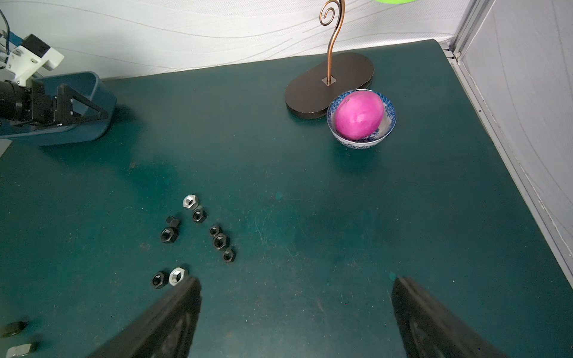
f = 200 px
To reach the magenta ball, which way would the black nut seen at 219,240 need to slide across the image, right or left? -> right
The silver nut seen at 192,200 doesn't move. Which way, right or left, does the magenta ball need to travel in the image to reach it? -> left
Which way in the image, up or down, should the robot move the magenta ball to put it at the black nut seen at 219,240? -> down
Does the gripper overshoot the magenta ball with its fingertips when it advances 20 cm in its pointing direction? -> no
